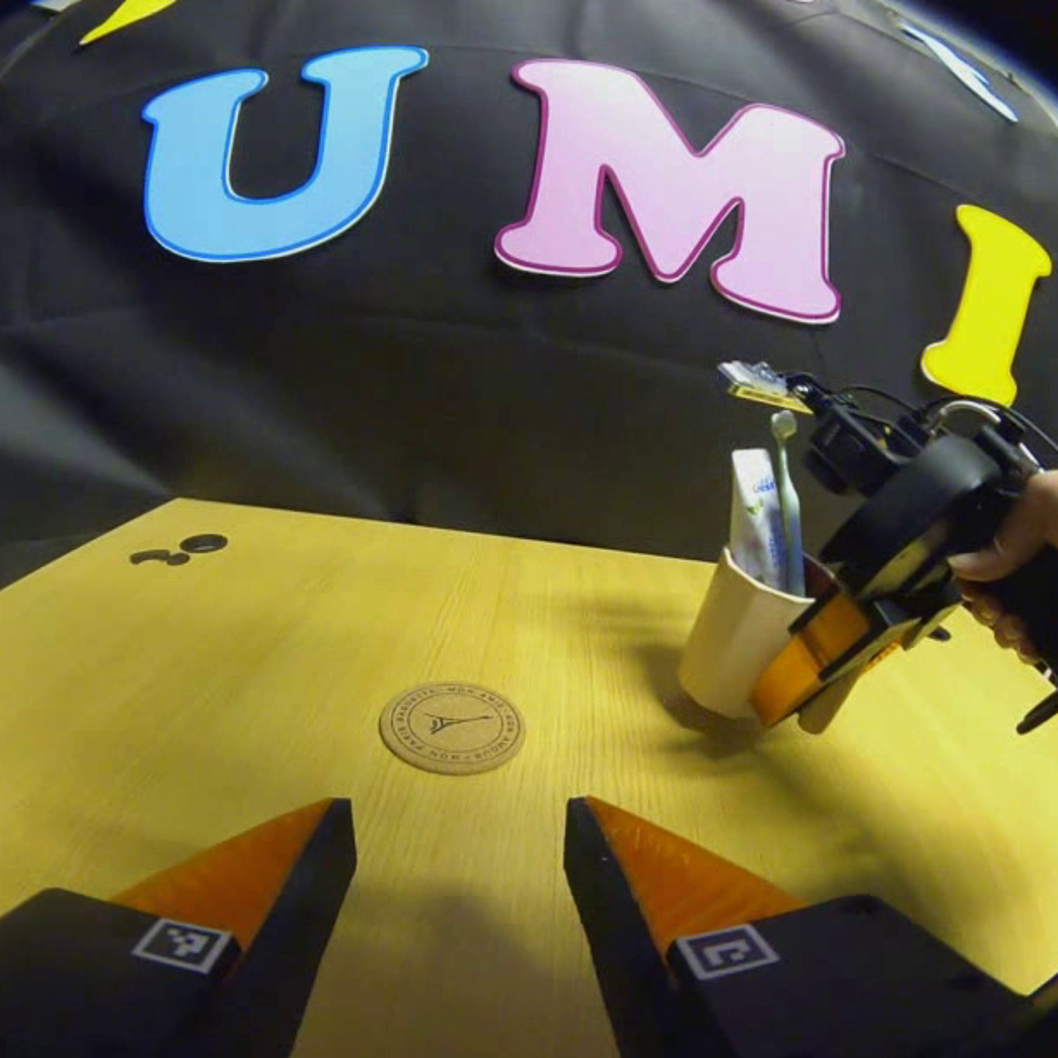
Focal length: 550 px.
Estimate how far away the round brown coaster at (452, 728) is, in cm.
32.2
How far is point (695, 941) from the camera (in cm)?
6.8
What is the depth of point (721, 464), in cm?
55.0
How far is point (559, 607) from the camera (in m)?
0.47
